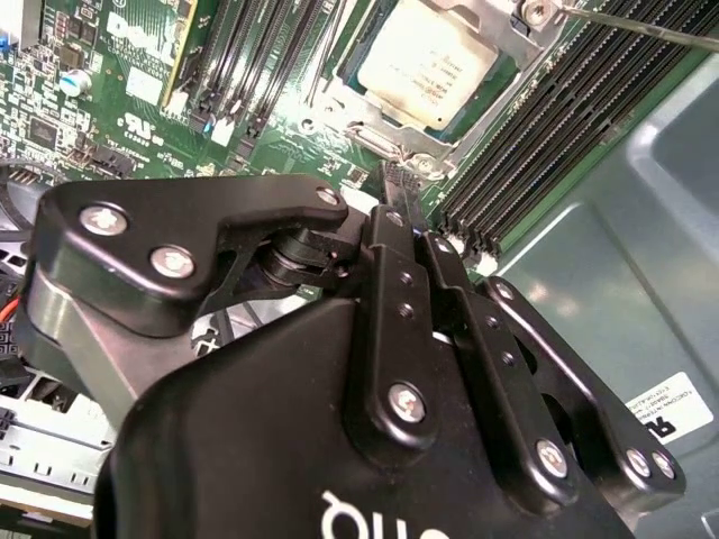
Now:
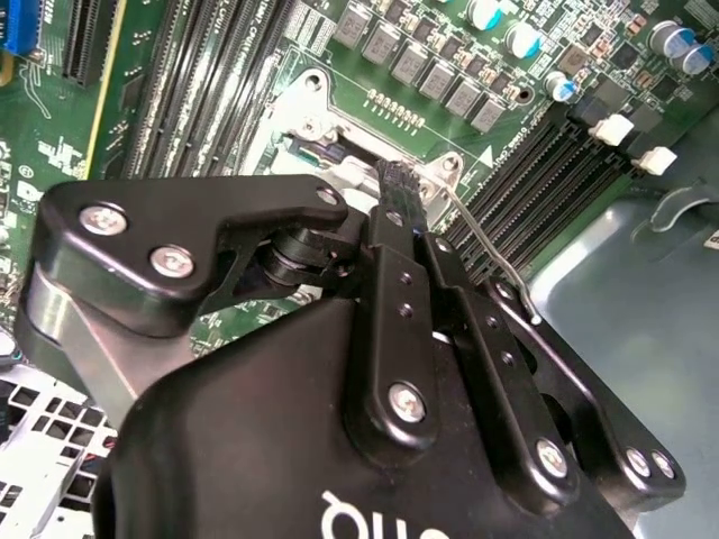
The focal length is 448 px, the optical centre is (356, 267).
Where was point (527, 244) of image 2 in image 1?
[635, 84]
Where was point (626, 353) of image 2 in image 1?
out of view
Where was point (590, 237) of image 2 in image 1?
[703, 74]
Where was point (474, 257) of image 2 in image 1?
[577, 102]
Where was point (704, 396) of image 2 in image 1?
out of view
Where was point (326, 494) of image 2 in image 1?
on the gripper
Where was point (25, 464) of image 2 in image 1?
hidden
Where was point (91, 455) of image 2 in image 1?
hidden
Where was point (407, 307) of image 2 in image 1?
on the gripper
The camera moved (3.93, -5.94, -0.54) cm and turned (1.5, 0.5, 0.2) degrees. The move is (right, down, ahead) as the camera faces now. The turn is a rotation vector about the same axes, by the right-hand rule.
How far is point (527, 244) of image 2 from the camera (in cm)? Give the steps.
Match in image 1: (635, 84)
Lens distortion: small
Corrected for the turn = (635, 84) rotated by (-1.5, -0.5, -0.2) degrees = (626, 98)
Parallax in y = 98 - 244 = -146 px
Pixels from centre = 98 - 267 = -169 px
Depth = (focal length · move down - pixels from centre · move ahead) / parallax = (448 · (-5.94) - (-169) · (-0.54)) / (-146) = (-2661.12 - 91.26) / (-146) = -2752.38 / (-146) = 18.9 cm
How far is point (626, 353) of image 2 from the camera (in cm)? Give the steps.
Match in image 1: out of view, so can't triangulate
Depth ≈ 15.0 cm
